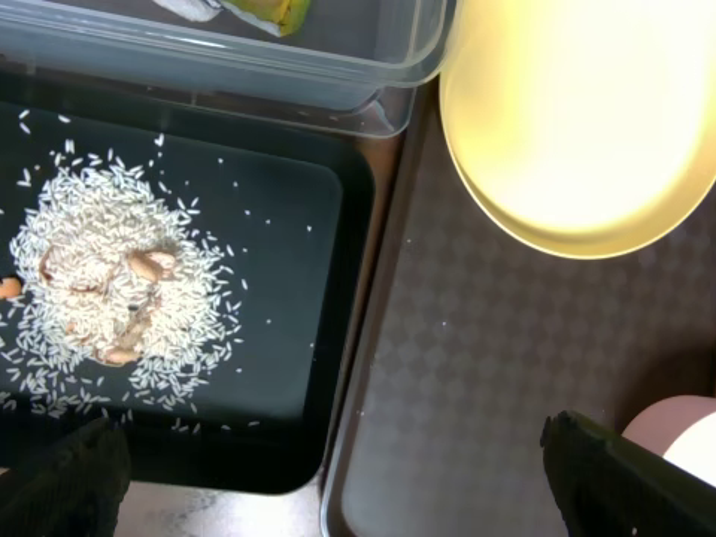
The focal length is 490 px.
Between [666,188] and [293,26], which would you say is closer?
[293,26]

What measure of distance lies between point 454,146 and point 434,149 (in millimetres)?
12

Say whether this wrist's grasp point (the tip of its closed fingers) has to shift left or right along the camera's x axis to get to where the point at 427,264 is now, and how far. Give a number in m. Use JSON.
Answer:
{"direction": "right", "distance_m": 0.047}

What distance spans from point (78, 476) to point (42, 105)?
0.777 feet

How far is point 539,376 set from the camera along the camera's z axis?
0.315 meters

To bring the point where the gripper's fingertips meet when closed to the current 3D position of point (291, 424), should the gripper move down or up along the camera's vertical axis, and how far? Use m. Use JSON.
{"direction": "down", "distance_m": 0.059}

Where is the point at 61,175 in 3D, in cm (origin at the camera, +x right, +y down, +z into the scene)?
(-15.8, -5.0, 24.9)

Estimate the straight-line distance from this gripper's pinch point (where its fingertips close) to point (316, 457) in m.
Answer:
0.205

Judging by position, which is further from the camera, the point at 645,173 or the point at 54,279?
the point at 645,173

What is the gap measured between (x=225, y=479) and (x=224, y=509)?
0.103ft

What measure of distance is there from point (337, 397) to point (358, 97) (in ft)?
0.563

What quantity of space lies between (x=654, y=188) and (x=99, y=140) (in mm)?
329

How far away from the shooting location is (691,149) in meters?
0.305

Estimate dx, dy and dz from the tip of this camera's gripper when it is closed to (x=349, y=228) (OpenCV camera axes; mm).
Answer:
(1, -56, 183)

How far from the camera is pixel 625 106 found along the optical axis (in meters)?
0.304

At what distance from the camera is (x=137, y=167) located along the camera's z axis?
256 mm

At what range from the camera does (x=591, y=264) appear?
0.313 meters

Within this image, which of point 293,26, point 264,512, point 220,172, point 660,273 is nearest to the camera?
point 293,26

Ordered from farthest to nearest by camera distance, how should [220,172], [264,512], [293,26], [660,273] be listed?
[660,273] → [264,512] → [220,172] → [293,26]

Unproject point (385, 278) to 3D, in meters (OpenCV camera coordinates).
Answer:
(0.016, 0.006, 0.288)

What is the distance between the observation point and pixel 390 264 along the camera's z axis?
0.944 feet

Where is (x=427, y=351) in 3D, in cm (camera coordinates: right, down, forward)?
(4.2, 5.0, 29.8)

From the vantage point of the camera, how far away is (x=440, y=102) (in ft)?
0.872

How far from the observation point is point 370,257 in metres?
0.285

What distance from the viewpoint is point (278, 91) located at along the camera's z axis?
249mm

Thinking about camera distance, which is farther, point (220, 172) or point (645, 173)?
point (645, 173)

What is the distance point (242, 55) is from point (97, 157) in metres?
0.128
